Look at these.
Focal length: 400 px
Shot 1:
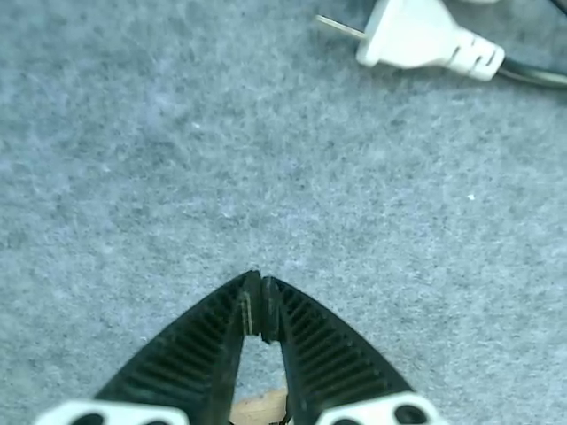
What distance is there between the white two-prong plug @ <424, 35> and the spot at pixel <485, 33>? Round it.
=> 2 centimetres
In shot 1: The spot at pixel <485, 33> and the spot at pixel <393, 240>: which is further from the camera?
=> the spot at pixel <393, 240>
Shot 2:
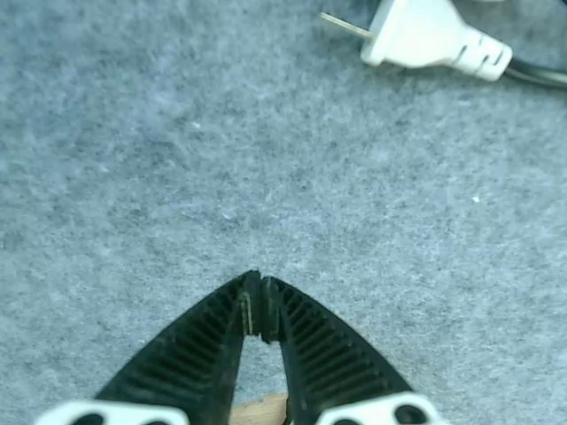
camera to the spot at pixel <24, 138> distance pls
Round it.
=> 13 centimetres
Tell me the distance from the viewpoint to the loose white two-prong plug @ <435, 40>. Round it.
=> 10 centimetres
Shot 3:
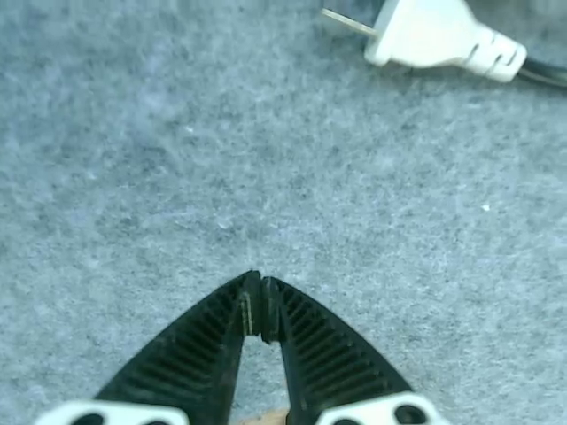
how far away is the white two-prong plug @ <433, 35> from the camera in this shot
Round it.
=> 9 centimetres
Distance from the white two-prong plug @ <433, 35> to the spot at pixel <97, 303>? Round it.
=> 14 centimetres
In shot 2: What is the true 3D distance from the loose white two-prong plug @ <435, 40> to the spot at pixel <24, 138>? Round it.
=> 13 centimetres
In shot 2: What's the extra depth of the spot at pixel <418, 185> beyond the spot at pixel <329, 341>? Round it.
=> 4 centimetres
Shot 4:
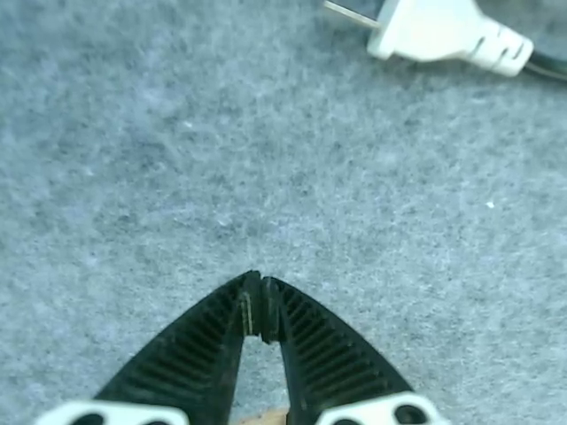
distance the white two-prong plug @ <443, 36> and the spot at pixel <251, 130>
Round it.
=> 5 centimetres
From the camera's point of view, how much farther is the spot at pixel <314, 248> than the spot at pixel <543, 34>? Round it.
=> 3 centimetres
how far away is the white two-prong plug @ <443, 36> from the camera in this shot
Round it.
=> 9 centimetres
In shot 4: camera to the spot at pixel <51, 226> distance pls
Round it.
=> 13 centimetres
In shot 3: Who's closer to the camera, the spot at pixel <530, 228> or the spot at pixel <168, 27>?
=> the spot at pixel <168, 27>
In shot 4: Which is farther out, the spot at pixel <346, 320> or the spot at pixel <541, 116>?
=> the spot at pixel <346, 320>
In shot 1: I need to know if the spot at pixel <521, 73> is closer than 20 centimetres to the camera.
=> yes
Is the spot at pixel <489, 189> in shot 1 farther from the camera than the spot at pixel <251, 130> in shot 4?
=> yes
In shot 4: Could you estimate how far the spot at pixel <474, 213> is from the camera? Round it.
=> 13 centimetres
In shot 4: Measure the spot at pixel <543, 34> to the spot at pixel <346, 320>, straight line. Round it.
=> 11 centimetres
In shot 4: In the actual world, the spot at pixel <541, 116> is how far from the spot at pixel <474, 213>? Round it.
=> 3 centimetres
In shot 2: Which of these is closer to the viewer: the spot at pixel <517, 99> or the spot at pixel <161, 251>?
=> the spot at pixel <517, 99>
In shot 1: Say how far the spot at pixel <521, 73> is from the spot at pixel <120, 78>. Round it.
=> 12 centimetres
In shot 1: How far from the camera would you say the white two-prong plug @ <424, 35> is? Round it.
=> 10 centimetres
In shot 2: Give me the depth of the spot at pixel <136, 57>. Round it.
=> 11 centimetres
